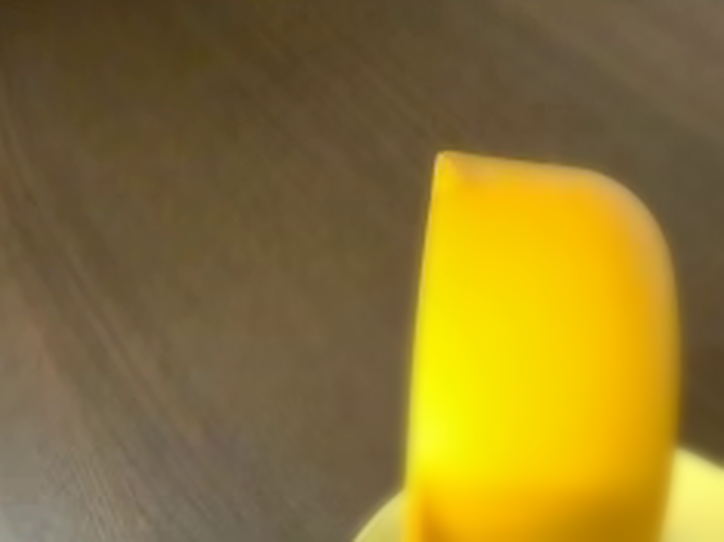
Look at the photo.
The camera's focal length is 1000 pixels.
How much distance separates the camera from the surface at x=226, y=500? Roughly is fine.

About 15 in.

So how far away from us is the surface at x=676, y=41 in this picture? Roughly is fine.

About 18 in.

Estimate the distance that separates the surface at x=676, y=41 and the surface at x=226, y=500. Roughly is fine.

About 11 in.

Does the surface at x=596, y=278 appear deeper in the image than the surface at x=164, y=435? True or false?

False.

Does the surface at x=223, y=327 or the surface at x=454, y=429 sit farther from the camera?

The surface at x=223, y=327.

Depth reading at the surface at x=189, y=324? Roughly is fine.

About 17 in.

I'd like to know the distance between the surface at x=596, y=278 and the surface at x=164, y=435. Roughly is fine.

About 13 in.

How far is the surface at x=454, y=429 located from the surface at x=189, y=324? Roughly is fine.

About 14 in.

